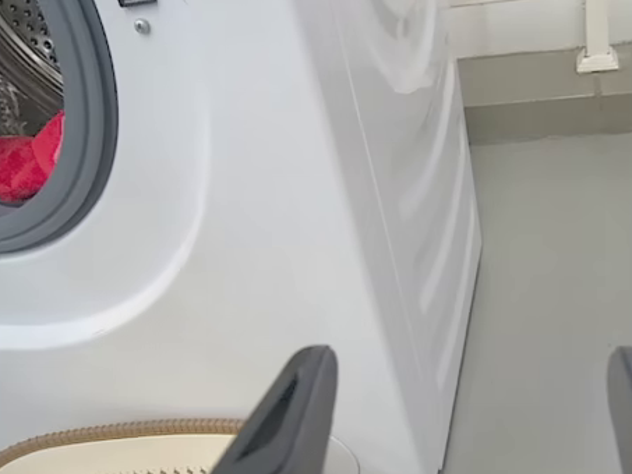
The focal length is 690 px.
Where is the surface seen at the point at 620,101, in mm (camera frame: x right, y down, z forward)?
(515, -237, 1136)

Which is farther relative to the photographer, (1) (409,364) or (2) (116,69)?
(1) (409,364)

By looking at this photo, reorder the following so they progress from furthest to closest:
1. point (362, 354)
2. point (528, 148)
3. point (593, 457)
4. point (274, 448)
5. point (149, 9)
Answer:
1. point (528, 148)
2. point (593, 457)
3. point (362, 354)
4. point (149, 9)
5. point (274, 448)

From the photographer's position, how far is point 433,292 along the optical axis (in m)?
0.64

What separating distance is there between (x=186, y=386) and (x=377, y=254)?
204 mm

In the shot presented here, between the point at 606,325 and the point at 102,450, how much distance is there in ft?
1.79

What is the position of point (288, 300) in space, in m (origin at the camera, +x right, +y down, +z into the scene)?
(-0.019, 0.045, 0.490)

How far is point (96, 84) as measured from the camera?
1.501ft

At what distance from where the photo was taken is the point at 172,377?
0.57 meters

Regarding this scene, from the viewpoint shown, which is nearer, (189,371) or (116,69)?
(116,69)

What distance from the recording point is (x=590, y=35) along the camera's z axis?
48.37 inches

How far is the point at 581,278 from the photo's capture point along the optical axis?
84.9 centimetres

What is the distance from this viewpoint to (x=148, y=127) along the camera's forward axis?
468mm

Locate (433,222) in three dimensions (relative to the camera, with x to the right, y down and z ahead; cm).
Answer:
(11.0, -1.4, 65.4)

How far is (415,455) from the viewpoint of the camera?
55.5 centimetres

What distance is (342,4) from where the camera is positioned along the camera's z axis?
0.44m

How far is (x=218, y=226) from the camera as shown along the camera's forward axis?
47.0 centimetres

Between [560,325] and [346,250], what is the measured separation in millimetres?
437

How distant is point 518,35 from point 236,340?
3.425 feet

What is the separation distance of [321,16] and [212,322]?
233 mm

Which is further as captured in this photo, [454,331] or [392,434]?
[454,331]

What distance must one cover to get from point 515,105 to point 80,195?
0.89m

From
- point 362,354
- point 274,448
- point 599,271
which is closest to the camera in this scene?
point 274,448
